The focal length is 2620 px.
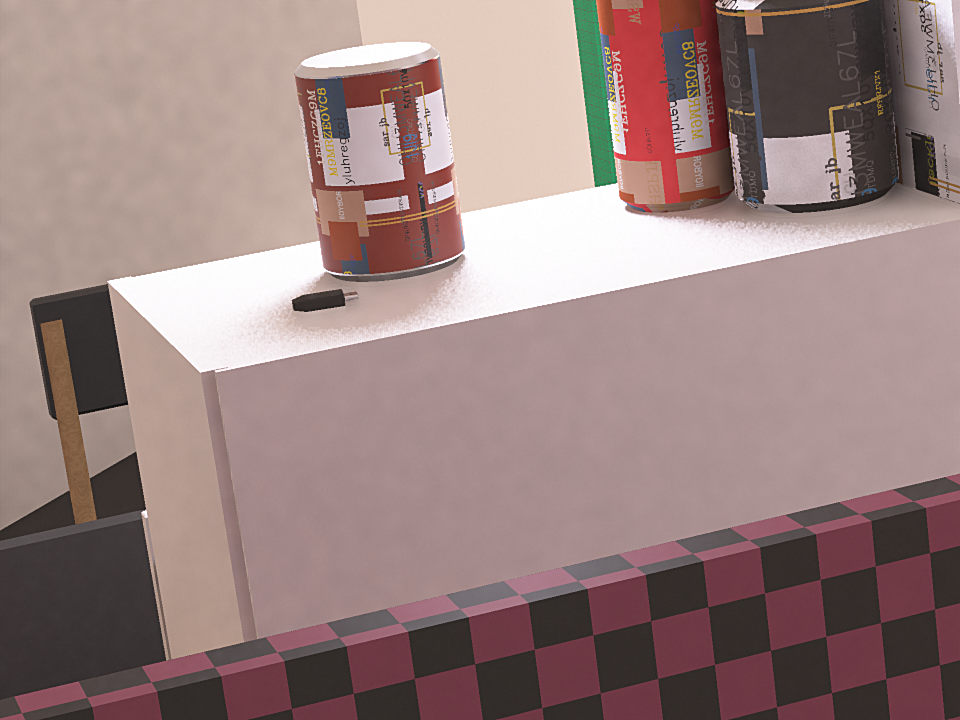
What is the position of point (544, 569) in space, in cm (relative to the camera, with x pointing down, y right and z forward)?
(10.1, 3.1, 125.8)

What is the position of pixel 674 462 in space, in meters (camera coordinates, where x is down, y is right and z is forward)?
(0.050, 0.094, 1.268)

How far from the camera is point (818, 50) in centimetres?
131.9

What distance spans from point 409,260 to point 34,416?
416.5 centimetres

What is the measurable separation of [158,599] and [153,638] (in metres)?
0.16

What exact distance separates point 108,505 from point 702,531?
13.670 ft

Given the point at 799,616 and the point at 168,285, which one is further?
the point at 168,285

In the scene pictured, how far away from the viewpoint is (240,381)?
3.907ft

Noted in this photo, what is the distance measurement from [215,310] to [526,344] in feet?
0.56

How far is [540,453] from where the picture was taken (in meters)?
1.25

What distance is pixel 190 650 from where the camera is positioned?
1386 millimetres

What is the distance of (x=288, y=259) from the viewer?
1400mm

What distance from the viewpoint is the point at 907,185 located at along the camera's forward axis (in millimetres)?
1376

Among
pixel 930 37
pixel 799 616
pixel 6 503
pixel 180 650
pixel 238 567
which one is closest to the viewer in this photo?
pixel 799 616

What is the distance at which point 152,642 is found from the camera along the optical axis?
5.757ft

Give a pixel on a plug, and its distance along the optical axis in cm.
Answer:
[322,300], 127.6 cm

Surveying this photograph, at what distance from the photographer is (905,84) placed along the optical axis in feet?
4.44
